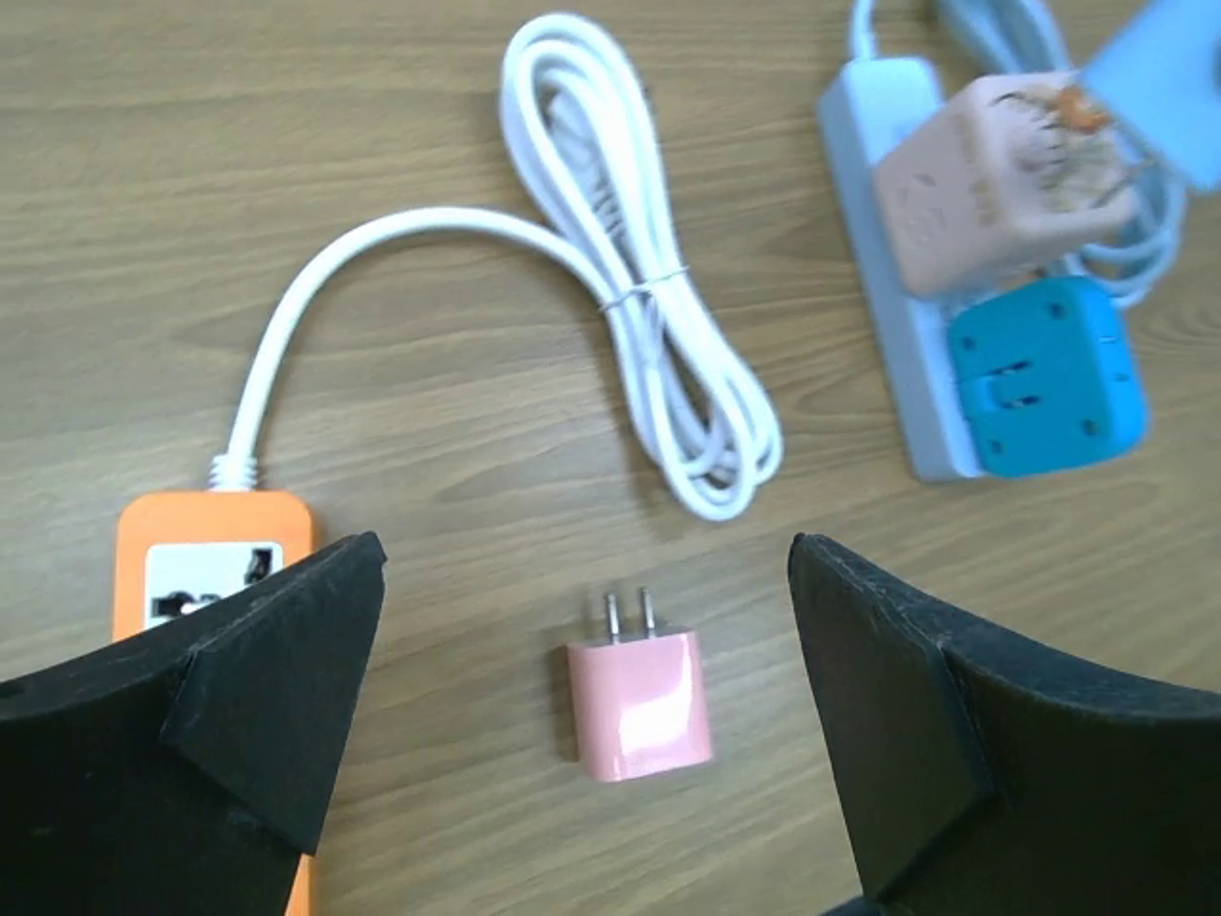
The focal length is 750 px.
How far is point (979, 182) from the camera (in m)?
0.237
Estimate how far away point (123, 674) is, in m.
0.080
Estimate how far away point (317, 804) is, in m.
0.118
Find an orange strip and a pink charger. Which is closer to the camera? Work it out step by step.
Orange strip: pixel (201, 554), depth ≈ 19.9 cm
Pink charger: pixel (640, 708), depth ≈ 23.4 cm
Comparison: 19.9 < 23.4
Closer to the camera: orange strip
